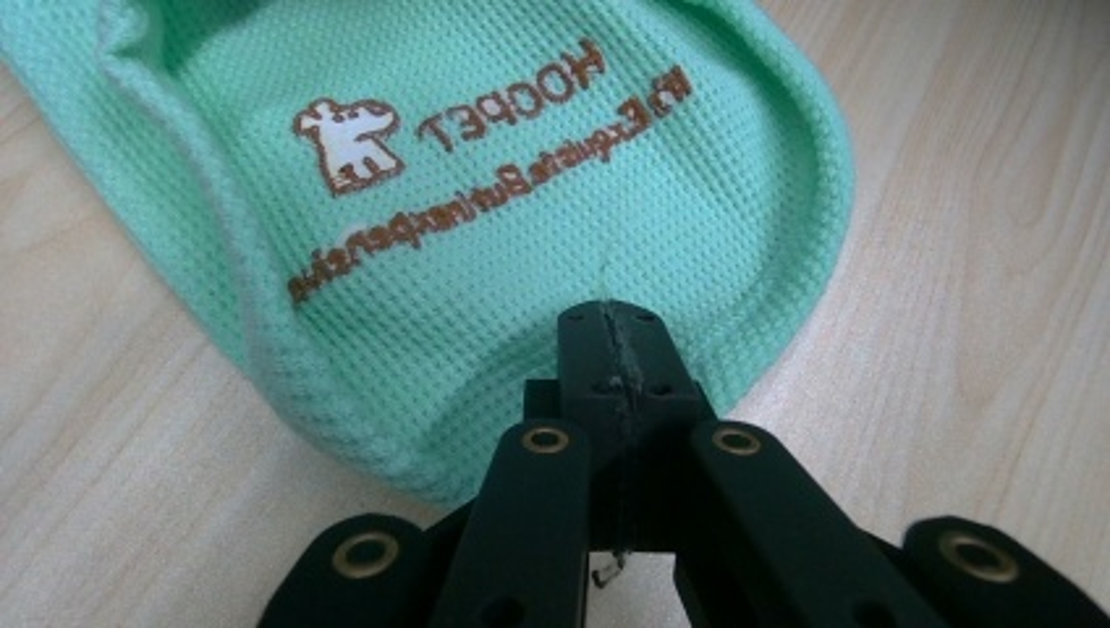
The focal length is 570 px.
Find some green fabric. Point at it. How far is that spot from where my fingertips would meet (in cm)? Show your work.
Where the fingertips would meet: pixel (603, 351), depth ≈ 11.4 cm
Green fabric: pixel (524, 197), depth ≈ 10.2 cm
Forward = object depth - fingertip depth = 10.2 - 11.4 = -1.2 cm
Right of the fingertips ≈ -1.5 cm
Down from the fingertips ≈ -2.8 cm
Distance = sqrt(forward^2 + right^2 + down^2) = sqrt((-1.2)^2 + (-1.5)^2 + (-2.8)^2) = 3.4 cm
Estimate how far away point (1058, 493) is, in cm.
12.3
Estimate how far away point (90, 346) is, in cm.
10.2
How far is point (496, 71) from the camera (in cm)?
10.9
